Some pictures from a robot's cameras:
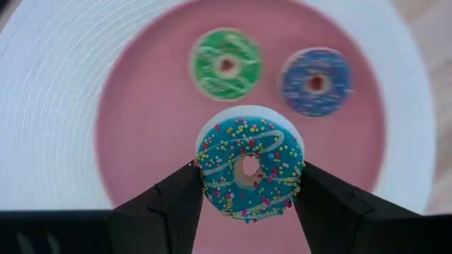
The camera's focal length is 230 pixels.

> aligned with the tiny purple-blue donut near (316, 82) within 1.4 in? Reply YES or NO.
NO
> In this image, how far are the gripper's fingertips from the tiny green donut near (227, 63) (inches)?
approx. 3.1 in
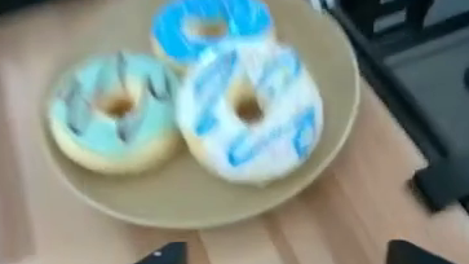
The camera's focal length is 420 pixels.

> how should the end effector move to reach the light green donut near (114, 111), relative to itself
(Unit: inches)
3.8 in to the left, 0.5 in up, 6.3 in forward
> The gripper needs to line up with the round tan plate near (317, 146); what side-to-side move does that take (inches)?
1.0 in to the right
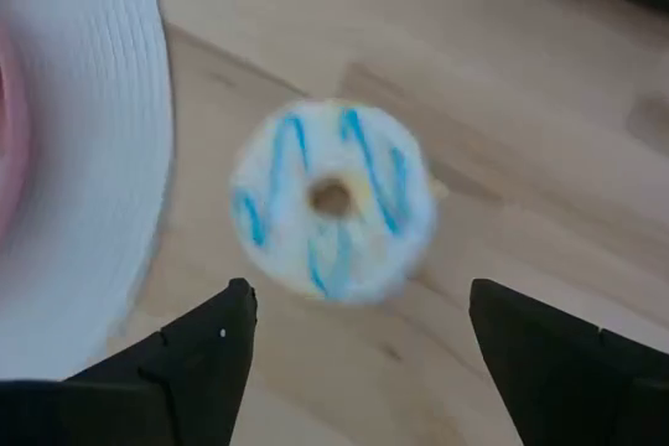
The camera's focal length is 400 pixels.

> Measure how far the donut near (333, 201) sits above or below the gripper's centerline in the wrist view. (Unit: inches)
0.4 in up
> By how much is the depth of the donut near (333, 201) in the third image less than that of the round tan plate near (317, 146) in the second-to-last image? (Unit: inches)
3.1 in
